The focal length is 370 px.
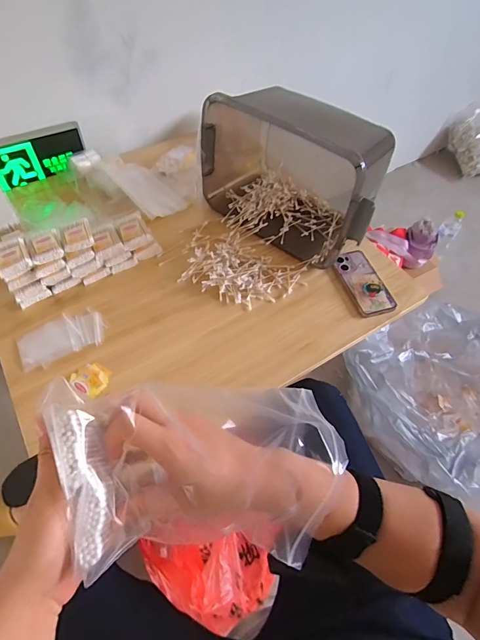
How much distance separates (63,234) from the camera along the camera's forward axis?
2.413ft

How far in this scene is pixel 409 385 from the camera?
3.558ft

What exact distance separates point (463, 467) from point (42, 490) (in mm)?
994

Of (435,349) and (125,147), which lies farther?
(435,349)

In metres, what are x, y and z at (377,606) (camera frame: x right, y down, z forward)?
(0.152, 0.318, 0.413)

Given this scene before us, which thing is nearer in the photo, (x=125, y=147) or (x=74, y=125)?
(x=74, y=125)

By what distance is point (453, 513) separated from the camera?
30.6 centimetres

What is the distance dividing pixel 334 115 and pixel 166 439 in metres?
0.734

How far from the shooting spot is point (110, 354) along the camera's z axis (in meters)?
0.676

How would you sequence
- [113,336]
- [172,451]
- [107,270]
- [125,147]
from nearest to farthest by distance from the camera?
1. [172,451]
2. [113,336]
3. [107,270]
4. [125,147]

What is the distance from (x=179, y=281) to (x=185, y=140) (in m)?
0.558

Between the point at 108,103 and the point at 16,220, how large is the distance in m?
0.416

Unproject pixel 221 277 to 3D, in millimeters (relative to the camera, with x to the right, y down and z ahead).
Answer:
(-36, -84, 743)

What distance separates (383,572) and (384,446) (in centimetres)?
77.3

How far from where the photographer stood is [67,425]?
273 mm

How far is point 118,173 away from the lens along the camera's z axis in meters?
0.913

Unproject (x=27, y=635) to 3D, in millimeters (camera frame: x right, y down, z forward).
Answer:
(-132, 196, 231)

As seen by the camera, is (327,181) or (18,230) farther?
(327,181)

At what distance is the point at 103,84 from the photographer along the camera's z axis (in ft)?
3.022

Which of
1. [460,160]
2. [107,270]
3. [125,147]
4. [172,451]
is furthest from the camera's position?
[460,160]

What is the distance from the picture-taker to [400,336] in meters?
1.174

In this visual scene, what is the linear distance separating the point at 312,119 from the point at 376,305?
16.32 inches

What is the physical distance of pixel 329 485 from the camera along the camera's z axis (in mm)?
307
